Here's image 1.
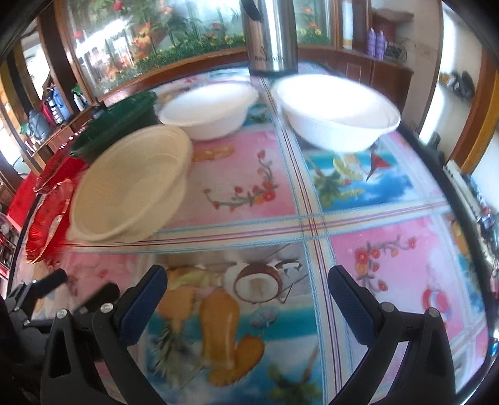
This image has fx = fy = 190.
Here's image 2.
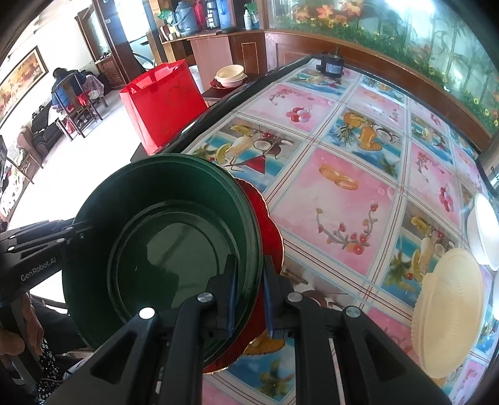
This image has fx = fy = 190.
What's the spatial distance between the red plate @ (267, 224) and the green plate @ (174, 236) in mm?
roughly 91 mm
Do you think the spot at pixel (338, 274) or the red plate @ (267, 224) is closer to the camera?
the red plate @ (267, 224)
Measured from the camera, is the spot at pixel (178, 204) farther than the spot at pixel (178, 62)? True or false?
false
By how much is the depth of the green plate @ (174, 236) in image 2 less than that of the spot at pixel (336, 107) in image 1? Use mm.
39 mm
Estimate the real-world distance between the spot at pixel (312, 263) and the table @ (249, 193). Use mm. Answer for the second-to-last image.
roughly 86 mm
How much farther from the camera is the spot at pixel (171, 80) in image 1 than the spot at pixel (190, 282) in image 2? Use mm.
328 mm
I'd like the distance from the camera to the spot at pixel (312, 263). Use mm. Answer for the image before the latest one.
roughly 137 mm
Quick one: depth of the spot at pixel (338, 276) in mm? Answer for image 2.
roughly 163 mm
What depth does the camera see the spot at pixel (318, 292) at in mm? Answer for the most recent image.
roughly 159 mm
